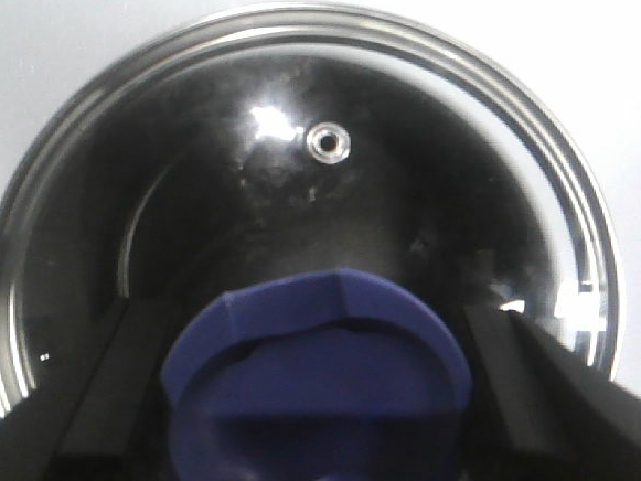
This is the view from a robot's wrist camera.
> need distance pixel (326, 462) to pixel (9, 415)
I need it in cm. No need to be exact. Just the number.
5
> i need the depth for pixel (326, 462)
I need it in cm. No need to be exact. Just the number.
10
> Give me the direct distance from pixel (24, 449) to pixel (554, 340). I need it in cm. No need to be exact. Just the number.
8
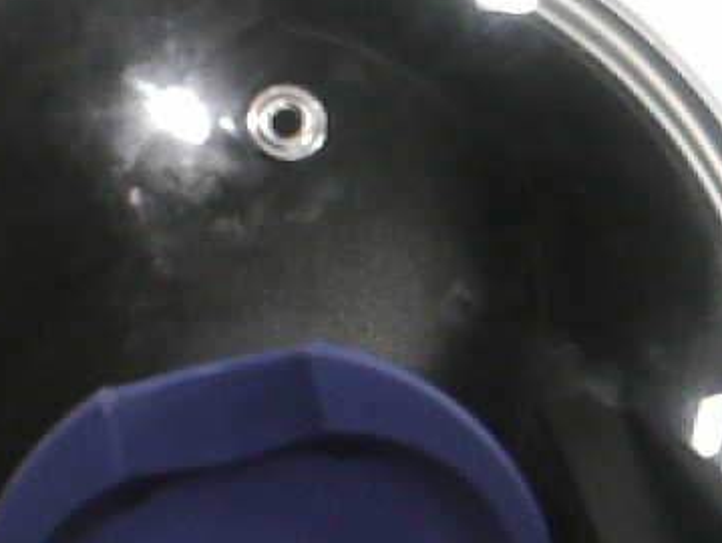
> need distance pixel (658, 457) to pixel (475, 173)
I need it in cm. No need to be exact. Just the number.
13
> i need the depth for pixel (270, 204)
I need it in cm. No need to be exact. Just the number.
22
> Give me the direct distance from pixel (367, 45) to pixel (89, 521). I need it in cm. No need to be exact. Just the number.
14
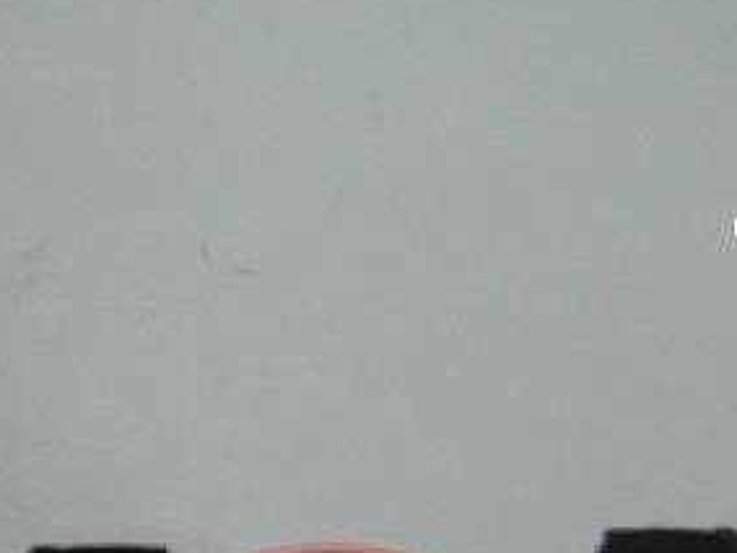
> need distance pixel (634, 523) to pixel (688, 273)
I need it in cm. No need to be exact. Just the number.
15
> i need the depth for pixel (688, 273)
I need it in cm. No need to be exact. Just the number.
58
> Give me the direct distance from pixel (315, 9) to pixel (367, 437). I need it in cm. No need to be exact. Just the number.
32
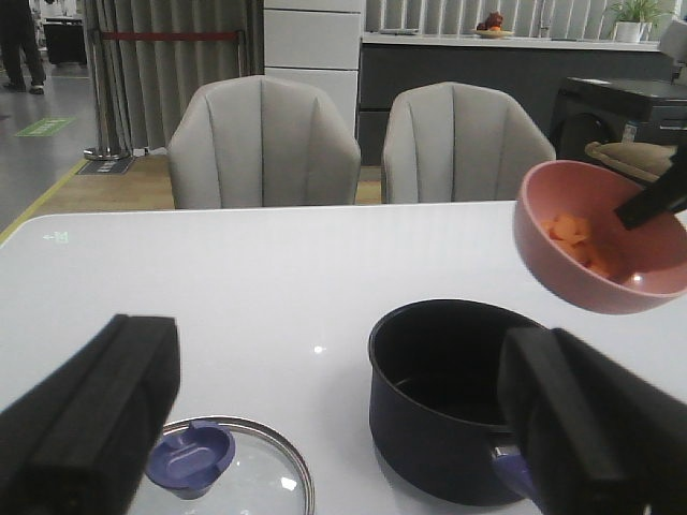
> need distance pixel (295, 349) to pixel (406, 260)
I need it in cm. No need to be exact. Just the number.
27
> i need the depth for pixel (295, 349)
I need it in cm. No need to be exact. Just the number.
56
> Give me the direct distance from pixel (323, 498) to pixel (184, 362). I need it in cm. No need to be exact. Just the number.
22
